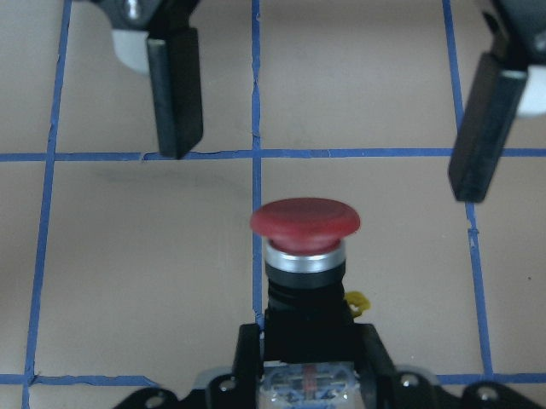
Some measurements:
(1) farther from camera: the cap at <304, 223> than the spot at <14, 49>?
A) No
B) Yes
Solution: A
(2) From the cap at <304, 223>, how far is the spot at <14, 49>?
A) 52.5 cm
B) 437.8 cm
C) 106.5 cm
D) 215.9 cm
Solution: A
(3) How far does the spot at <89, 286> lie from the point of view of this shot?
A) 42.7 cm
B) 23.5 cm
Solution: A
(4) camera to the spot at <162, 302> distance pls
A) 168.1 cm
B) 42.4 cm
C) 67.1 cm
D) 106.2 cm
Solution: B
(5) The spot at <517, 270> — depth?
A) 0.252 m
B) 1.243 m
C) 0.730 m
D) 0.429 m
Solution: D
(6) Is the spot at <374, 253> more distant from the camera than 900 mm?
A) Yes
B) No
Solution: B
